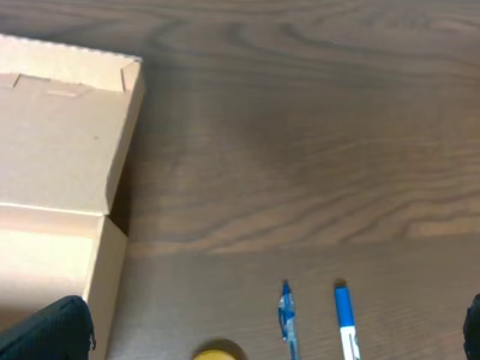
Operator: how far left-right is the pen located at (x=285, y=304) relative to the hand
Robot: 0.8 centimetres to the right
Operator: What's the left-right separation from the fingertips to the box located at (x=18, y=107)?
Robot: 22.5 centimetres to the left
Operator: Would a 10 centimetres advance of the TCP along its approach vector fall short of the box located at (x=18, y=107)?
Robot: Yes
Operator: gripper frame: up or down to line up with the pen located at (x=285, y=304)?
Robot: Down
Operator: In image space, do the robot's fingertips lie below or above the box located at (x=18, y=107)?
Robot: Below
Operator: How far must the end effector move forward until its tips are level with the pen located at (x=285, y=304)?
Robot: About 23.6 centimetres
